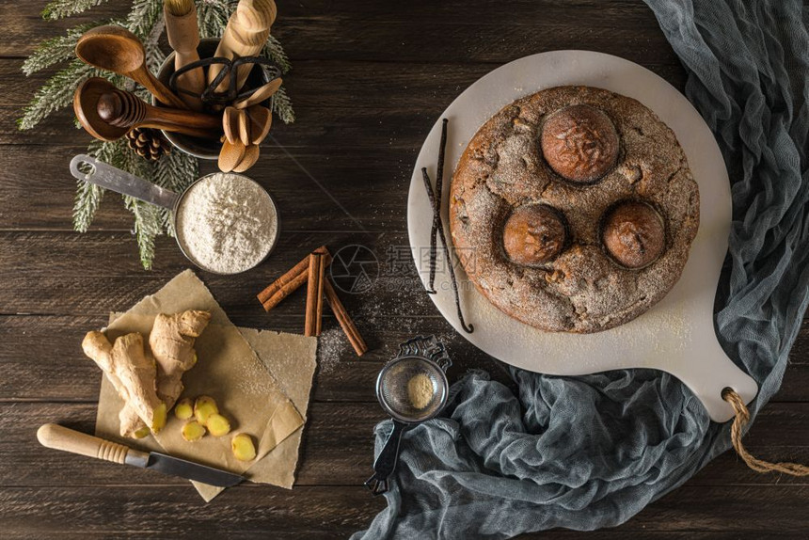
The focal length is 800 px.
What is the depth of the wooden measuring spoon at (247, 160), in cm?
63.0
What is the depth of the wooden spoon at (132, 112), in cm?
57.4
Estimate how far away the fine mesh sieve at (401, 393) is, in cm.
72.0
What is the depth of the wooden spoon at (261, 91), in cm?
62.0
